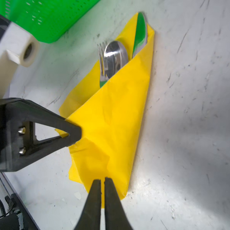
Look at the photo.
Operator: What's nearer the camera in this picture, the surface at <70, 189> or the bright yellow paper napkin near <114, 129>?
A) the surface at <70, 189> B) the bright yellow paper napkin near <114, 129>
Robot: B
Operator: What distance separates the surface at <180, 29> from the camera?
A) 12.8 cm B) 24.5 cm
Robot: A
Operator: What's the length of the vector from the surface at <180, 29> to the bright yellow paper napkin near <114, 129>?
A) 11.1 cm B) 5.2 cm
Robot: A
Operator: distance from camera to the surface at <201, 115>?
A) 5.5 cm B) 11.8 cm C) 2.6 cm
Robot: B
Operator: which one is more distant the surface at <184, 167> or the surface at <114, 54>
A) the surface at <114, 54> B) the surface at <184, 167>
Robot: A
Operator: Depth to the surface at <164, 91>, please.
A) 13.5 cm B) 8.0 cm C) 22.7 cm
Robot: A
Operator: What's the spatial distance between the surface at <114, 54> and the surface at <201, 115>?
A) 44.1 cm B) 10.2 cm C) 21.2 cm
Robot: B
